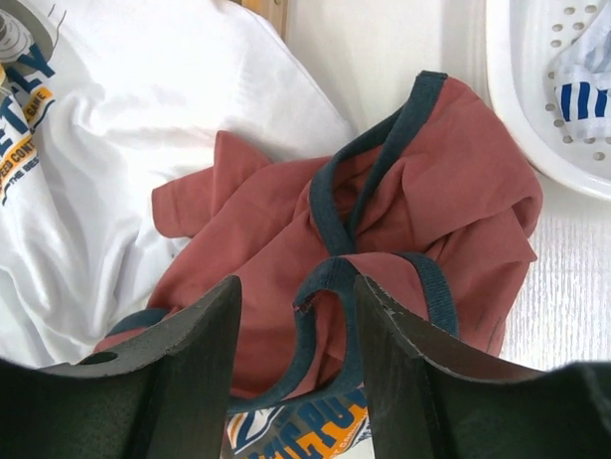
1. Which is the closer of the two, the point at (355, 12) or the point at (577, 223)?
Closer: the point at (577, 223)
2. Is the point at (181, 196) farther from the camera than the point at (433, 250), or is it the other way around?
The point at (181, 196) is more distant.
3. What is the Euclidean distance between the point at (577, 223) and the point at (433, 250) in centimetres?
Looks like 11.0 centimeters.
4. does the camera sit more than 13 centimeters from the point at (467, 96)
yes
